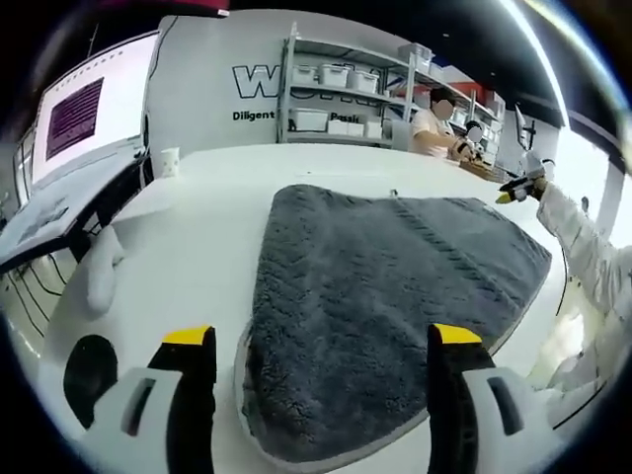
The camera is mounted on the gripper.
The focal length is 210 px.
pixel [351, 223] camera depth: 31 centimetres
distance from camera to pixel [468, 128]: 172 centimetres
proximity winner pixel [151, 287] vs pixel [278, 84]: pixel [151, 287]
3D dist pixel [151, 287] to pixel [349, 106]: 308 centimetres
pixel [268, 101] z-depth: 216 centimetres
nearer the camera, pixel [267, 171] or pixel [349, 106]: pixel [267, 171]
